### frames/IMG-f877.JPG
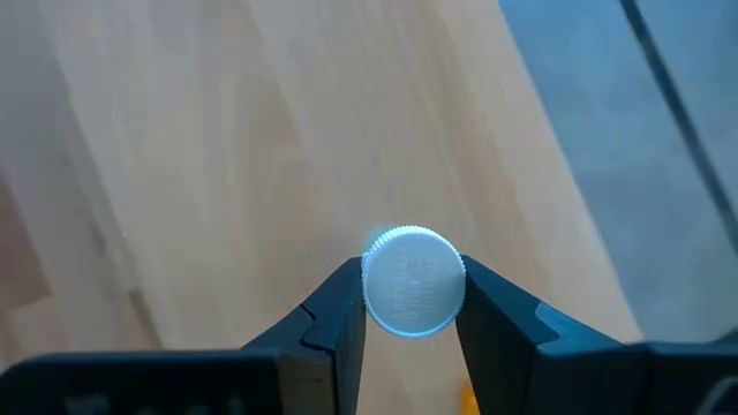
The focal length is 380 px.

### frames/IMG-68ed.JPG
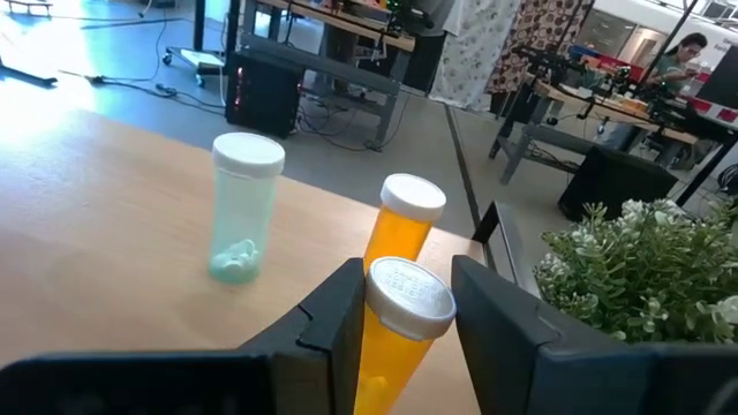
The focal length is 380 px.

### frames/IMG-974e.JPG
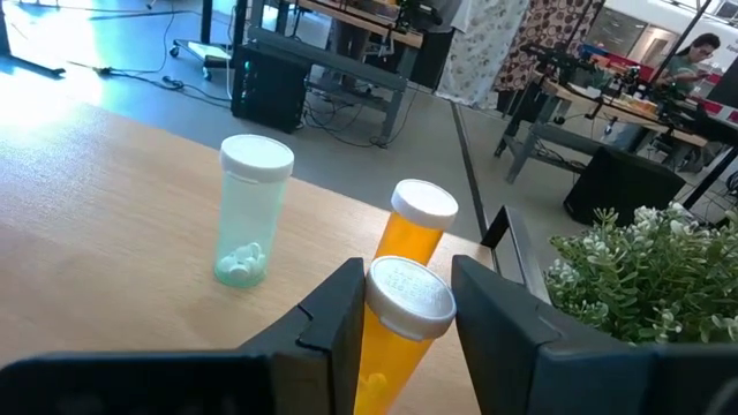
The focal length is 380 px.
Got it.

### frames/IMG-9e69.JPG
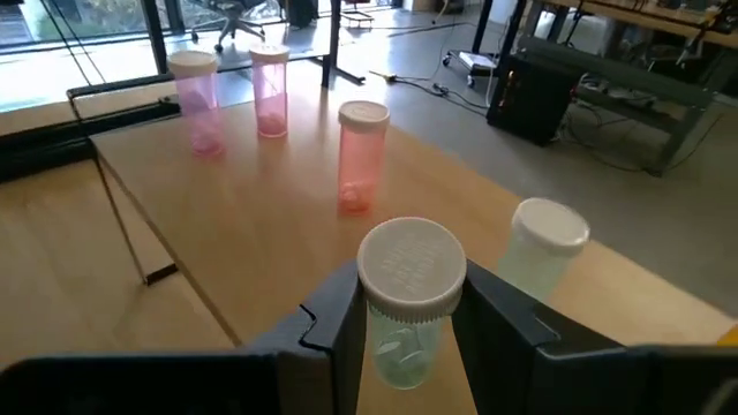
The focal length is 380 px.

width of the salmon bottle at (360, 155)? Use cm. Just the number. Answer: 2.4
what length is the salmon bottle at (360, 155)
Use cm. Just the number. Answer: 6.6
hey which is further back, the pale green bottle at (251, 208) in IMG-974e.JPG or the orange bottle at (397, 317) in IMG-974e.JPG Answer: pale green bottle
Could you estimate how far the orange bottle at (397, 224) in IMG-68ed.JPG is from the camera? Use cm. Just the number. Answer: 15.2
